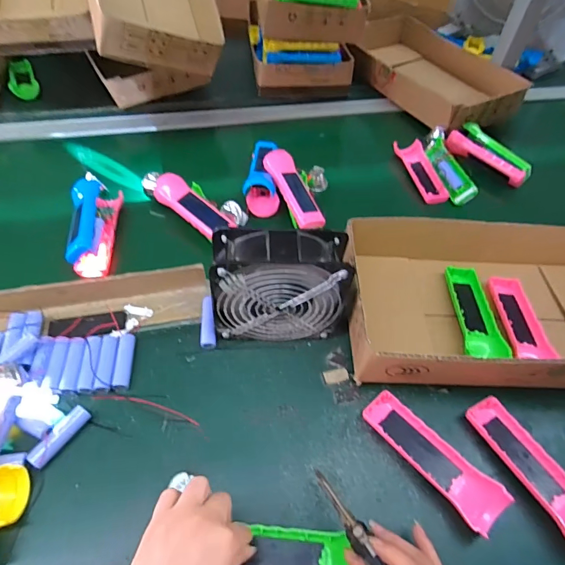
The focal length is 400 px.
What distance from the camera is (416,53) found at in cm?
104.4

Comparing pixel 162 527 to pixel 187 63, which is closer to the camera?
pixel 162 527

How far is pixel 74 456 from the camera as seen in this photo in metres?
0.413

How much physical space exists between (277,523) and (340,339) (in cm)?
21.9

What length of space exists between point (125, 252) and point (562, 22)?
3.709 ft

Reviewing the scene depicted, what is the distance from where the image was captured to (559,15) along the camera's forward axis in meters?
0.951

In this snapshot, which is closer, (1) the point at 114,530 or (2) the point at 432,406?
(1) the point at 114,530

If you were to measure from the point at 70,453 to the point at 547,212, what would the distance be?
105.2 centimetres

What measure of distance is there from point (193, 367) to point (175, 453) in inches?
3.90

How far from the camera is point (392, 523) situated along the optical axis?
1.304ft

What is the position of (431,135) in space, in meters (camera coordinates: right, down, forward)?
(0.300, -0.294, 0.803)

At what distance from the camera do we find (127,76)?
0.770m

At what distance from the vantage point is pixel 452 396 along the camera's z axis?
0.476m

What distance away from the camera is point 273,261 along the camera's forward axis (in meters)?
0.397

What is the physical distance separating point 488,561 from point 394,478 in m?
0.106

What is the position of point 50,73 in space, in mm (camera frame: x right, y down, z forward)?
(-543, -488, 934)

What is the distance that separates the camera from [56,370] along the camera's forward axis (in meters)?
0.455

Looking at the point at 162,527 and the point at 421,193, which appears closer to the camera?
the point at 162,527

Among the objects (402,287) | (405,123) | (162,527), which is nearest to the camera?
(162,527)

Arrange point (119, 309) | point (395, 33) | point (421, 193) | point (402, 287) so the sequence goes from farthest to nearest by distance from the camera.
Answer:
point (395, 33) > point (421, 193) > point (402, 287) > point (119, 309)

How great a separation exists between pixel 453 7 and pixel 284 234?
117.5 centimetres

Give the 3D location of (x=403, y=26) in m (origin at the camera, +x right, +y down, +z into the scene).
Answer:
(0.310, -0.658, 1.026)

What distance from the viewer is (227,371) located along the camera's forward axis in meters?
0.483
